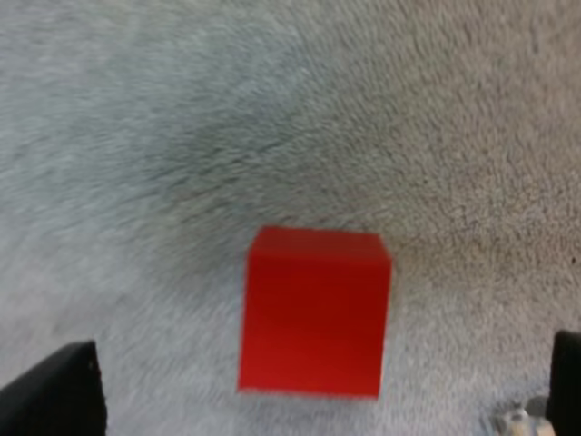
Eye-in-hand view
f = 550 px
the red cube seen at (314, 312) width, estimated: 4.0 centimetres
